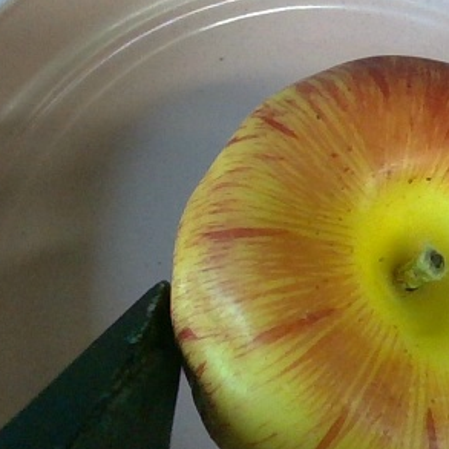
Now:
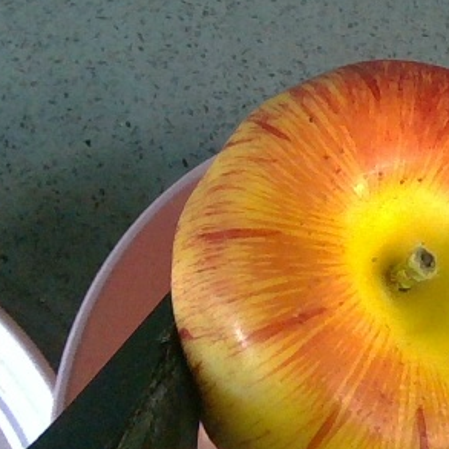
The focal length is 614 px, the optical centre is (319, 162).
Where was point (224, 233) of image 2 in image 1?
moved
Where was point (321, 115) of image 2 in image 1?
moved
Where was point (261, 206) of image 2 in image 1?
moved
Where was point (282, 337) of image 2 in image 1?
moved
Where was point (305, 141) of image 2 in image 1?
moved
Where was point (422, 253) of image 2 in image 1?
moved
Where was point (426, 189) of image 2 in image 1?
moved
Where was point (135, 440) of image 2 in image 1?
on the gripper
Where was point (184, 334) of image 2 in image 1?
on the gripper
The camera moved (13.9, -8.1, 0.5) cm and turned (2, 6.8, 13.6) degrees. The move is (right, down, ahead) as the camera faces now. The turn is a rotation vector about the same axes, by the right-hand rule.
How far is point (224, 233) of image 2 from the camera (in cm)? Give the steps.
In image 1: it moved, so can't triangulate
Estimated depth ~ 7.9 cm
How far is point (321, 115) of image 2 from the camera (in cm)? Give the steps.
In image 1: it moved, so can't triangulate
Estimated depth ~ 8.6 cm
